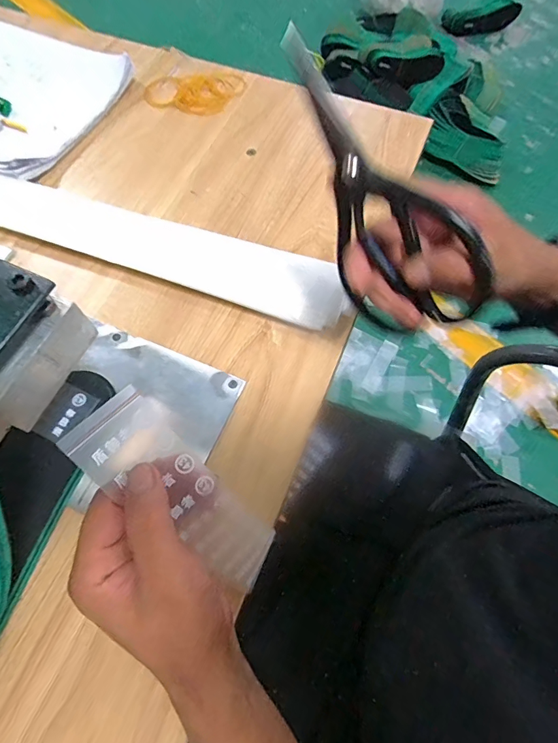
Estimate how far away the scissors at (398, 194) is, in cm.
26.4
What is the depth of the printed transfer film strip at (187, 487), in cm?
22.1
